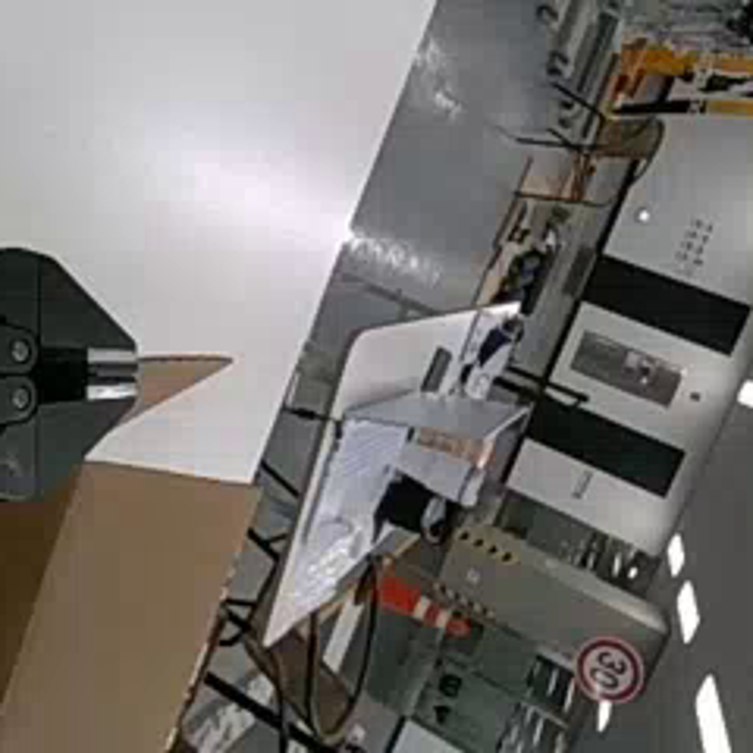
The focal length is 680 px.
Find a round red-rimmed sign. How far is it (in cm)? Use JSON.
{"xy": [610, 666], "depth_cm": 459.1}
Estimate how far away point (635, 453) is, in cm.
998.2
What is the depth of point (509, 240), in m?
4.615
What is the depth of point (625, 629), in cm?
757.2
